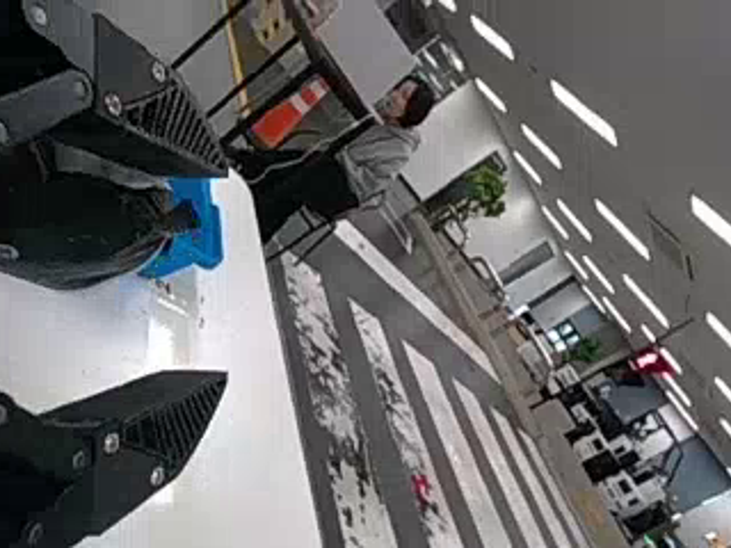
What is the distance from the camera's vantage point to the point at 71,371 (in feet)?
1.289

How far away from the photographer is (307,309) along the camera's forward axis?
2.806 metres

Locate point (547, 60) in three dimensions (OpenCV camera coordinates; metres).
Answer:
(2.024, -2.379, 5.378)

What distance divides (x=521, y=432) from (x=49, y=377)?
6.257 meters

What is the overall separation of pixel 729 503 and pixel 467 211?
7.794 meters

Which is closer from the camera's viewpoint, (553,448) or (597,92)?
(597,92)

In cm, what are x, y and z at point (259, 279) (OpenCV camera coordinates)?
(-15.6, 0.8, 74.8)

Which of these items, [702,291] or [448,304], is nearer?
[702,291]

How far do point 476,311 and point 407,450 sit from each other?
505.3 centimetres

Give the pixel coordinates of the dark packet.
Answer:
(81,234)

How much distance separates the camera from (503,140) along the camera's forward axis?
338.59 inches

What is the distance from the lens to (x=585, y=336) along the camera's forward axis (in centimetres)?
878.6

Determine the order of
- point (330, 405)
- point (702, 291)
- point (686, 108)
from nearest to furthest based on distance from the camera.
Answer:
point (330, 405) → point (686, 108) → point (702, 291)

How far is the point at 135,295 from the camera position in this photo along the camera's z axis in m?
0.502

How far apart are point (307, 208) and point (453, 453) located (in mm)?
2052

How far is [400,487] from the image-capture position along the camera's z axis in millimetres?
2467

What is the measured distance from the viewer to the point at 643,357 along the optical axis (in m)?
6.071

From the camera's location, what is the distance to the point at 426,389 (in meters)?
3.757
